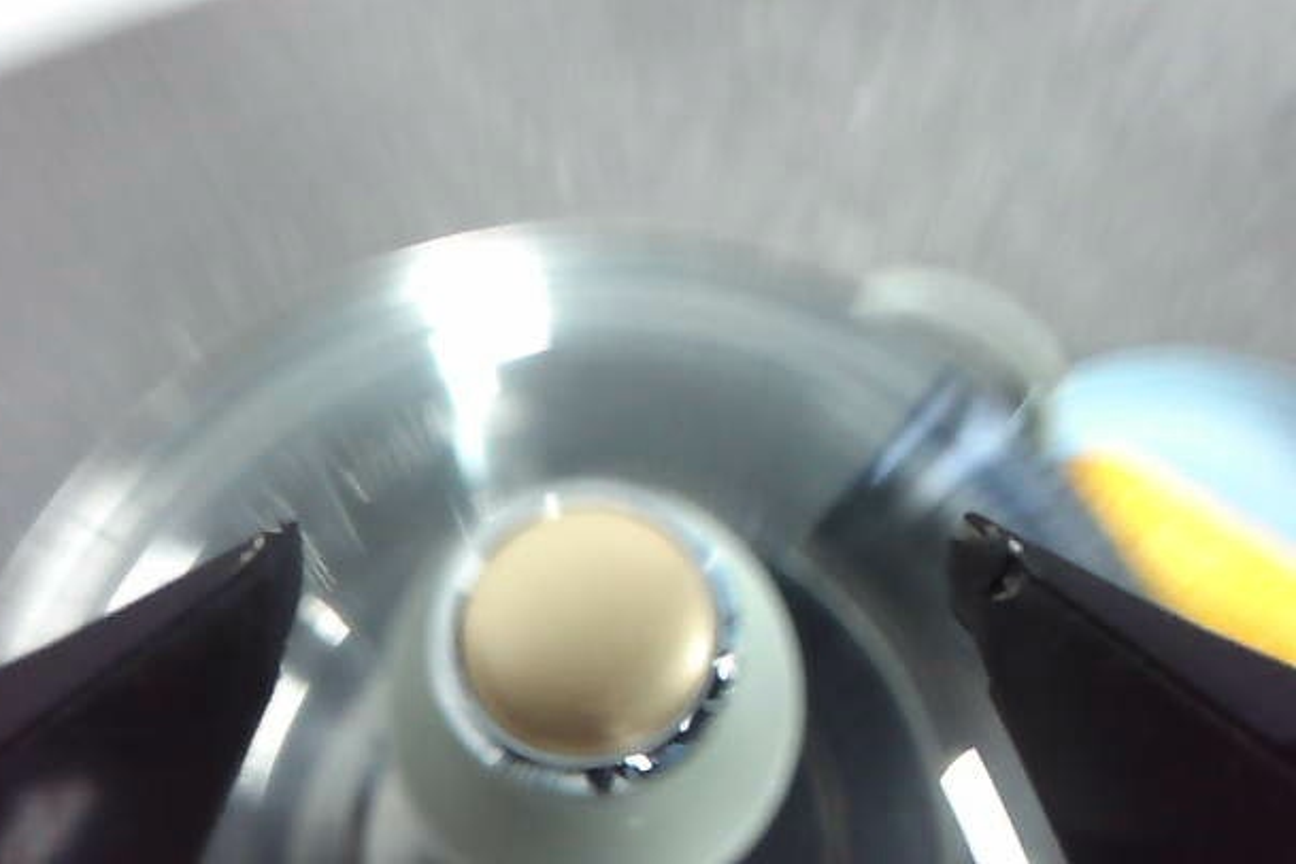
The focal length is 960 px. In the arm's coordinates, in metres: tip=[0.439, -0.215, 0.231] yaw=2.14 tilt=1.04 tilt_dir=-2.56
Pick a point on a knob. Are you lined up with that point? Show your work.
Knob: pixel (594, 660)
Spot straight below the gripper: (632, 608)
Error right in the picture: about -0.005 m
Error up in the picture: about -0.008 m
Picture right, in the arm's axes = (cos(yaw), sin(yaw)) = (cos(2.14), sin(2.14)) = (-0.539, 0.842)
Picture up, in the arm's axes = (-sin(yaw), cos(yaw)) = (-0.842, -0.539)
Move = error right * picture right + error up * picture up = -0.005 * (-0.539, 0.842) + (-0.008) * (-0.842, -0.539) = (0.009, 0.000) m
Target = tip + move = (0.439, -0.215) + (0.009, 0.000) = (0.448, -0.215) m
Distance to move = sqrt(0.009^2 + 0.000^2) = 0.009 m
Lined up (within 0.02 m)? 0.009 < 0.02, so yes
